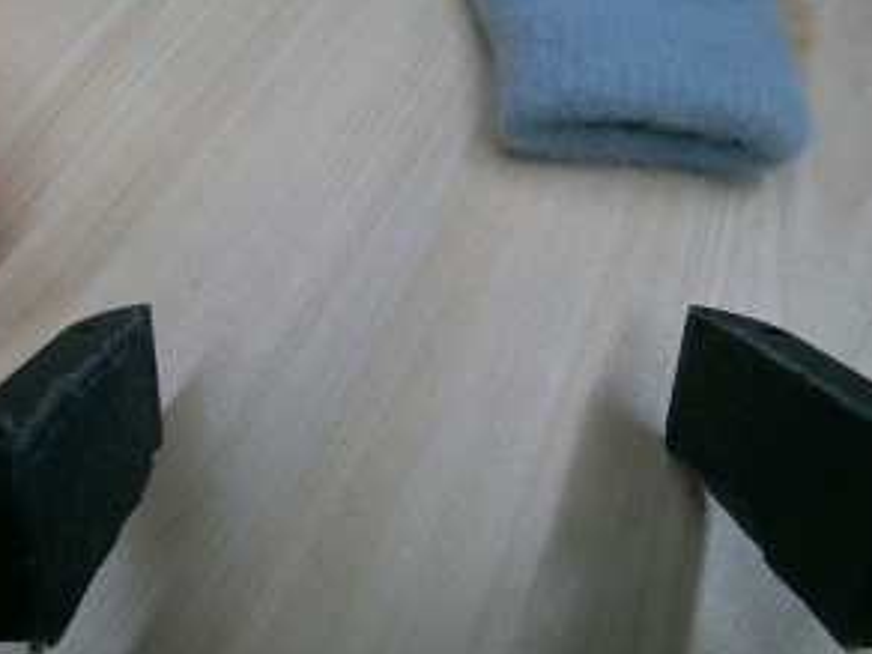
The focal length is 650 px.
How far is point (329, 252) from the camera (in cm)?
12.1
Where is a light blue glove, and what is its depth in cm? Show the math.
Pixel: (634, 28)
Edge pixels: (497, 59), (789, 59)
Span in the image = 789 - 497 = 292 px
Actual span ≈ 5.8 cm
Distance = focal length * actual span / span in the image = 650 * 5.8 / 292 = 12.9 cm
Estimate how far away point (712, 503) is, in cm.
10.1
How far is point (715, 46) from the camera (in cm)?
12.5
